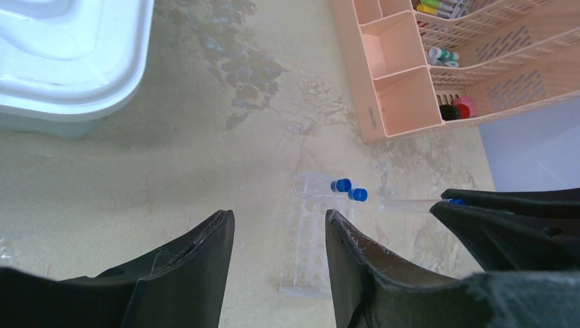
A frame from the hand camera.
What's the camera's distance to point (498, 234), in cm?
approx. 20.4 centimetres
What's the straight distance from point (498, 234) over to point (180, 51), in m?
approx. 0.327 metres
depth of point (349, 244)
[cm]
approx. 9.6 centimetres
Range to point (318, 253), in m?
approx. 0.355 metres
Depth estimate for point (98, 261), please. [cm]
approx. 23.7 centimetres
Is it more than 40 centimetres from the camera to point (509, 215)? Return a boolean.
false
